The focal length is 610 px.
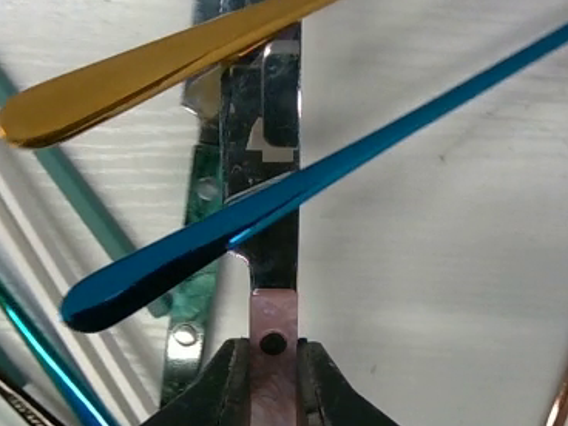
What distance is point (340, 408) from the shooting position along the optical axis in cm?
9.4

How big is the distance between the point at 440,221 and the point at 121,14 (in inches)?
4.24

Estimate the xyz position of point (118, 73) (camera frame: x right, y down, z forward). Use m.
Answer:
(-0.030, -0.025, 0.114)

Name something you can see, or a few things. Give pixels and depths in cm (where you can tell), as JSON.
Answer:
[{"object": "knife", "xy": [273, 315], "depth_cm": 13.7}, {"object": "blue fork", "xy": [405, 124]}, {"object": "gold handle", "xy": [247, 31], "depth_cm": 12.2}]

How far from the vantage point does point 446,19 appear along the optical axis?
16.9 centimetres

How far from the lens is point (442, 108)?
16.6 centimetres

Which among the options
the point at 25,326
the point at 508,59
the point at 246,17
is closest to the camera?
the point at 246,17

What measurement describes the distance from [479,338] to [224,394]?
110mm

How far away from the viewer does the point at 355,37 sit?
0.171 meters

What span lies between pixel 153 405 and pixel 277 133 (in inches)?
4.37

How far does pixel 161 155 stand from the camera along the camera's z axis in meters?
0.180

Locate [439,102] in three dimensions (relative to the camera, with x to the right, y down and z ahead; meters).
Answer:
(0.041, -0.029, 0.166)

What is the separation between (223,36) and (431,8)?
7.3 centimetres

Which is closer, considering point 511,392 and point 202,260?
point 202,260

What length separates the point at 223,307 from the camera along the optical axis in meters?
0.187

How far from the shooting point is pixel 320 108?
0.574 ft

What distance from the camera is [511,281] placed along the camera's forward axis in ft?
0.595
